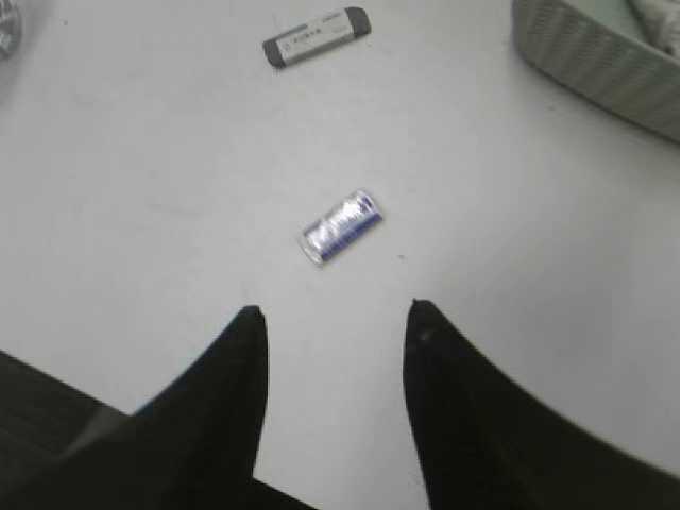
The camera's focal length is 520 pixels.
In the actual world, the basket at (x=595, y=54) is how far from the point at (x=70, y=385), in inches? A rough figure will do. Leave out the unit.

13

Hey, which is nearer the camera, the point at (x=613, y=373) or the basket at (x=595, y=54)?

basket at (x=595, y=54)

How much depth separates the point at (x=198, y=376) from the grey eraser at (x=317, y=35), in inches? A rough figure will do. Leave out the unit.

9

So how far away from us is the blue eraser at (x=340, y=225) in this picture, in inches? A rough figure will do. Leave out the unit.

12

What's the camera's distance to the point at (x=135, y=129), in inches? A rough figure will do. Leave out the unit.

13

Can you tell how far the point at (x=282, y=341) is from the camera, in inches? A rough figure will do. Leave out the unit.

12

